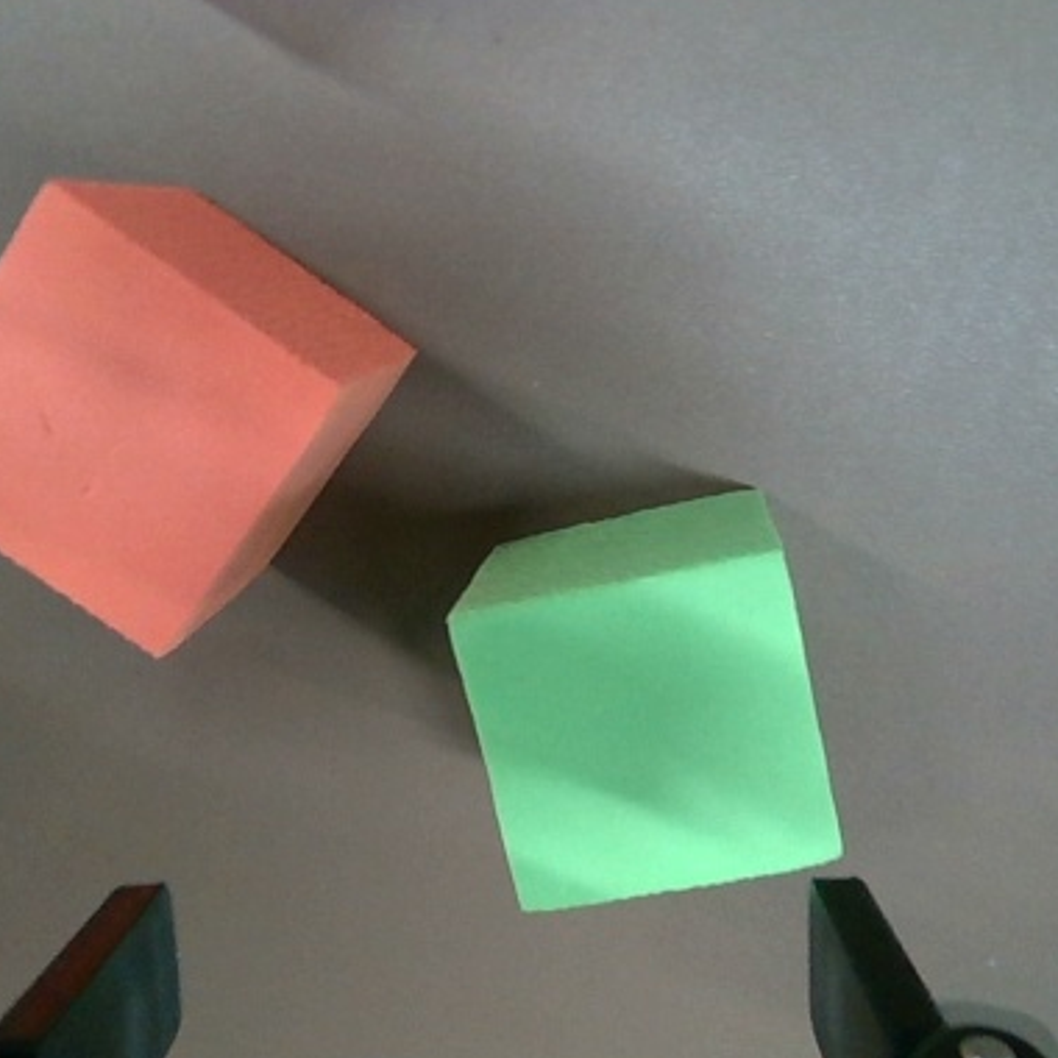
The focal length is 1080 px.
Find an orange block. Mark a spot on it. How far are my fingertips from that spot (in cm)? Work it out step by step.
Where the fingertips would meet: at (494, 895), depth ~ 16.4 cm
Orange block: at (143, 410), depth ~ 18.0 cm
Forward = object depth - fingertip depth = 18.0 - 16.4 = 1.6 cm
Right of the fingertips ~ -6.0 cm
Down from the fingertips ~ -7.5 cm
Total distance = sqrt(forward**2 + right**2 + down**2) = sqrt(1.6**2 + (-6.0)**2 + (-7.5)**2) = 9.7 cm
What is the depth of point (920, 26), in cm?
21.2
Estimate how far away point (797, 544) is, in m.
0.239
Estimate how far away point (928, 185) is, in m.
0.219
